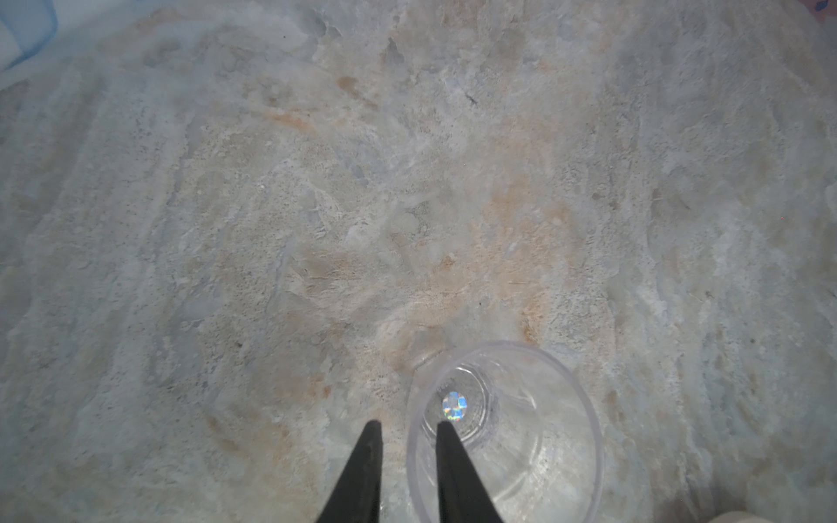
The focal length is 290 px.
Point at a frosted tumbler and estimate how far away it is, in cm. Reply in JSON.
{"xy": [512, 400], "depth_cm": 16.7}
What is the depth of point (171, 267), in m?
0.16
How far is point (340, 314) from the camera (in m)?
0.16
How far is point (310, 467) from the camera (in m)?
0.15
